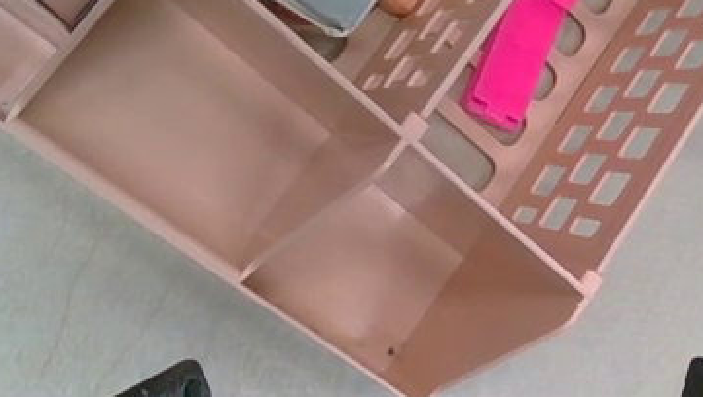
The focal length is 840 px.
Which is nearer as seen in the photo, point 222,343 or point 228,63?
point 228,63

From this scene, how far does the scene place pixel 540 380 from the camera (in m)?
0.364

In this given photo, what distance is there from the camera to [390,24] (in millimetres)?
319

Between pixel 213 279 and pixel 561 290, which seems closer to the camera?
pixel 561 290

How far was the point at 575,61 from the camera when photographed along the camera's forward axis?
34.9 cm

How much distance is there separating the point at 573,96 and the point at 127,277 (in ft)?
0.622

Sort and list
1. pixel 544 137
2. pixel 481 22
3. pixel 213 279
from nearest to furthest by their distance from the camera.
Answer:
1. pixel 481 22
2. pixel 213 279
3. pixel 544 137

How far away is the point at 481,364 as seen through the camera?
0.937 feet

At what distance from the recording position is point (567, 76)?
1.142 ft

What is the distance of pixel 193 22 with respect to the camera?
277 millimetres

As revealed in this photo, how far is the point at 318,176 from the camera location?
27.4cm

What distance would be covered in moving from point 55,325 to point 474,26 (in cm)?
17.1

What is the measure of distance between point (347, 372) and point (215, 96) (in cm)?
12.1

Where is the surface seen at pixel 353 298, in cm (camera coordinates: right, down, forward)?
(0.2, 3.9, 32.9)

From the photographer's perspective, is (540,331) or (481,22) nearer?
(481,22)

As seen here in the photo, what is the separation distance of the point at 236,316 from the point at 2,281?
76 mm

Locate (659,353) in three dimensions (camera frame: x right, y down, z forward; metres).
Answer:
(0.149, 0.075, 0.385)

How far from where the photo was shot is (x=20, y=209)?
0.960 feet

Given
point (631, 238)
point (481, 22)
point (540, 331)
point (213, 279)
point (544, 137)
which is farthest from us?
point (631, 238)

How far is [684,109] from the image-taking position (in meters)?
0.277

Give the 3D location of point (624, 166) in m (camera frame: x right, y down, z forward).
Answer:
(0.097, -0.012, 0.286)

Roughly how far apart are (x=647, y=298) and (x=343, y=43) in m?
0.187

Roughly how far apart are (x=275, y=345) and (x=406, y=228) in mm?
67
